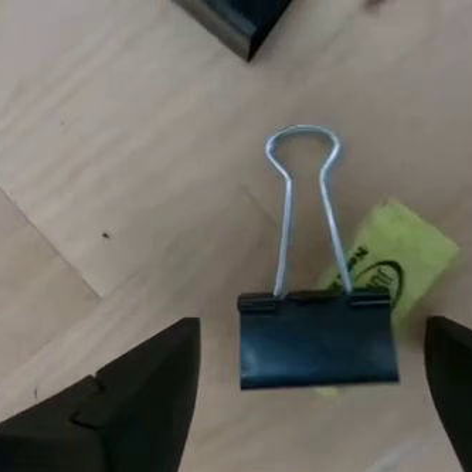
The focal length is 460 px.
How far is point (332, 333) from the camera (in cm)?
9.5
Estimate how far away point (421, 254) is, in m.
0.098
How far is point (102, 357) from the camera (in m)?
0.118
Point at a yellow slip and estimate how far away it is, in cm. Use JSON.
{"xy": [399, 258], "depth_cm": 9.9}
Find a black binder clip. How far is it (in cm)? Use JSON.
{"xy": [319, 338], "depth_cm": 9.6}
